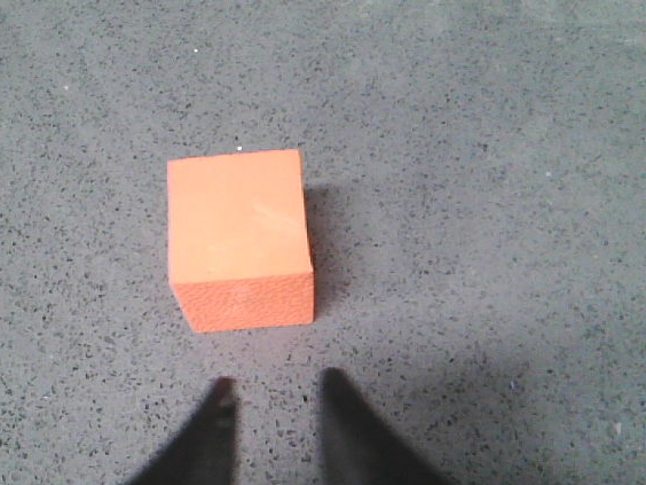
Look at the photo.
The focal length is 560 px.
How should I move, left or right, to get my gripper in line with the orange cube? Tell me briefly.
=> That's left.
How much more forward travel do the fingers need to be level with the orange cube? (in millimeters) Tell me briefly.
=> About 115 millimetres along the axis.
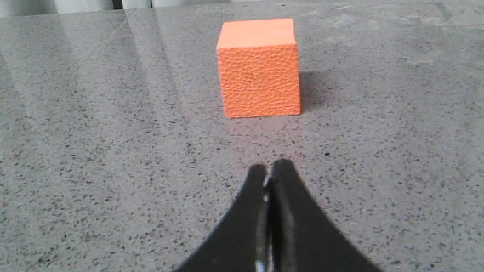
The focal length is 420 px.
How should I move, left or right, to get my gripper in line with the orange cube? Tell me briefly.
=> That's left.
How much more forward travel do the fingers need to be level with the orange cube? (in millimeters) Tell me briefly.
=> About 192 millimetres along the axis.
